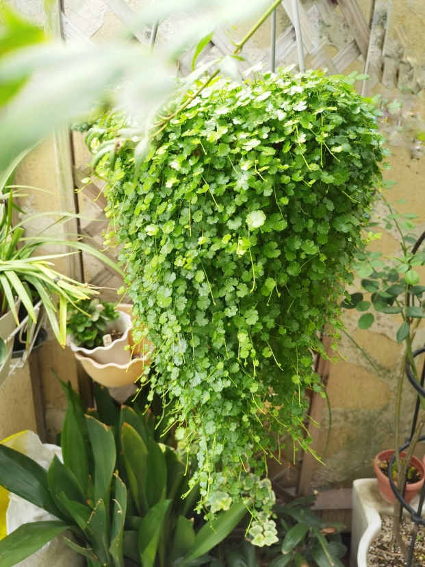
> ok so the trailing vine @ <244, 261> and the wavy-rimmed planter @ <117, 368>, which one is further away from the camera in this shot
the wavy-rimmed planter
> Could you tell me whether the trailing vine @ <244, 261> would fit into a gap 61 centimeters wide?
yep
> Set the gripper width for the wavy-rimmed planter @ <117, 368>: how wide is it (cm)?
around 17.5 centimeters
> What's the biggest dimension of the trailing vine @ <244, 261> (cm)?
around 68.2 centimeters
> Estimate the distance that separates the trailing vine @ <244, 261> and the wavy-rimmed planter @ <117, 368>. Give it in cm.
around 46.4 centimeters
